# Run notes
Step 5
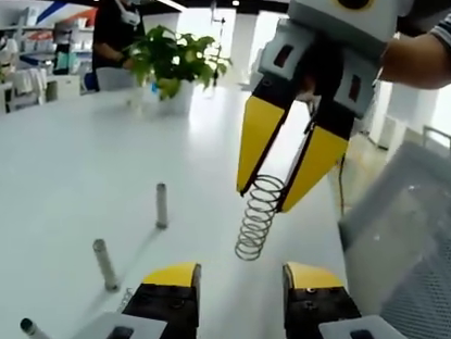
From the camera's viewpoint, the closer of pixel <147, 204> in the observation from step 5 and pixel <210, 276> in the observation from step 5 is pixel <210, 276> in the observation from step 5.
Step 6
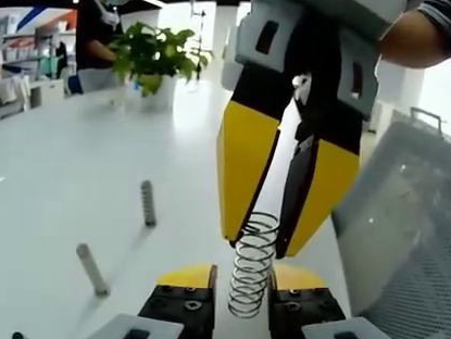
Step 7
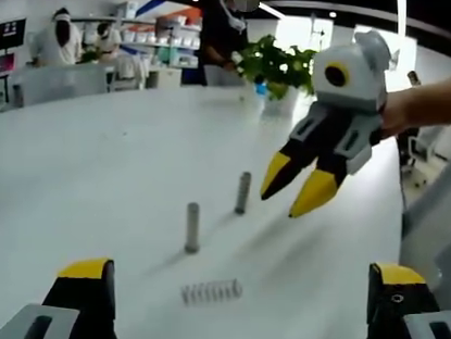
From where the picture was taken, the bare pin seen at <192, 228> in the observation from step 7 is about 218 mm away.
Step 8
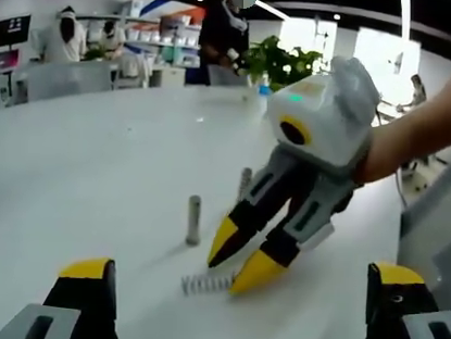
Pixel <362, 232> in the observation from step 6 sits 262 mm from the camera.
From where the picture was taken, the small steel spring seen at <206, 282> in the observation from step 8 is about 197 mm away.
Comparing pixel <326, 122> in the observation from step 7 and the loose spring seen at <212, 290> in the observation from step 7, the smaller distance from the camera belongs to the loose spring seen at <212, 290> in the observation from step 7.
